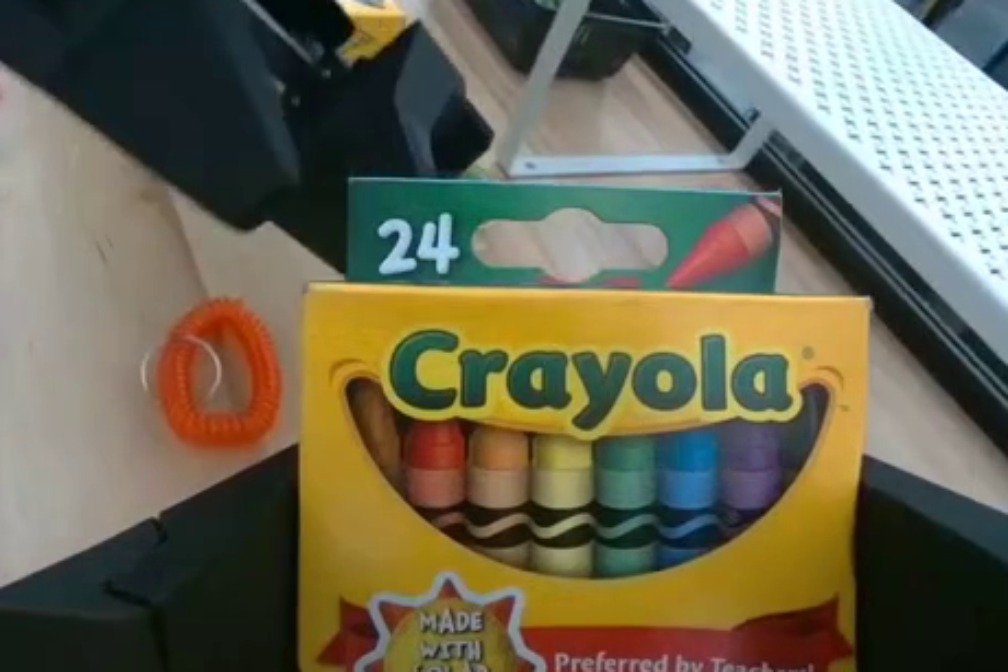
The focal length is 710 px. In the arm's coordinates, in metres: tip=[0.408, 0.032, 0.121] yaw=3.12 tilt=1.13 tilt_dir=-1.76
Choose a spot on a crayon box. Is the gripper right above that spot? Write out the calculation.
Crayon box: at (581, 489)
Spot straight below the gripper: (582, 459)
Error right in the picture ≈ -0.010 m
Error up in the picture ≈ -0.017 m
Picture right, in the arm's axes = (cos(yaw), sin(yaw)) = (cos(3.12), sin(3.12)) = (-1.000, 0.022)
Picture up, in the arm's axes = (-sin(yaw), cos(yaw)) = (-0.022, -1.000)
Move = error right × picture right + error up × picture up = -0.010 × (-1.000, 0.022) + (-0.017) × (-0.022, -1.000) = (0.010, 0.017) m
New position = tip + move = (0.408, 0.032) + (0.010, 0.017) = (0.418, 0.049) m
Length of the move = √(0.010² + 0.017²) = 0.01972 m
Lined up (within 0.02 m)? 0.01972 < 0.02, so yes
